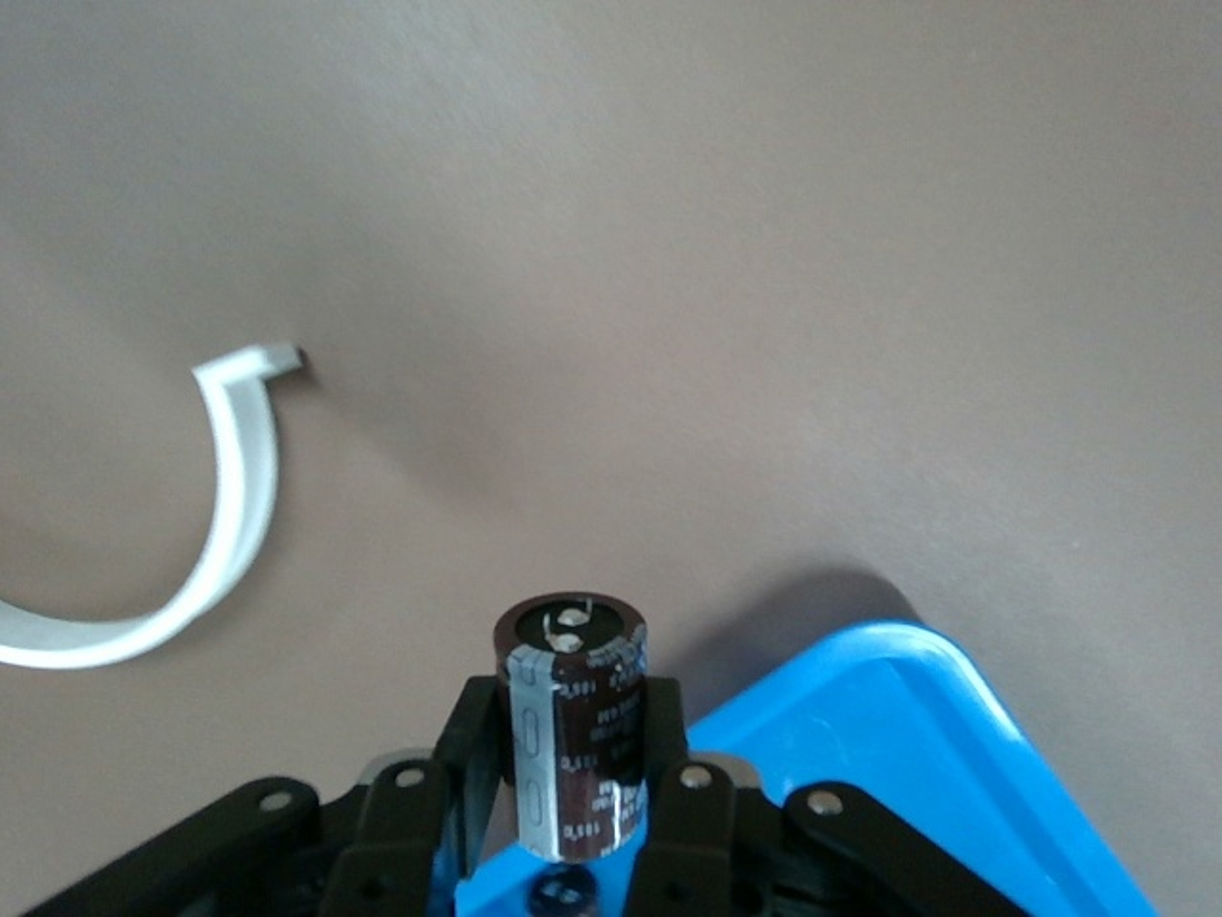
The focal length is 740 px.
the dark brown electrolytic capacitor near [571, 705] longest dimension	5.1 cm
proximity winner the white curved strip near [228, 518] vs the dark brown electrolytic capacitor near [571, 705]	the dark brown electrolytic capacitor
the dark brown electrolytic capacitor near [571, 705] width across	2.5 cm
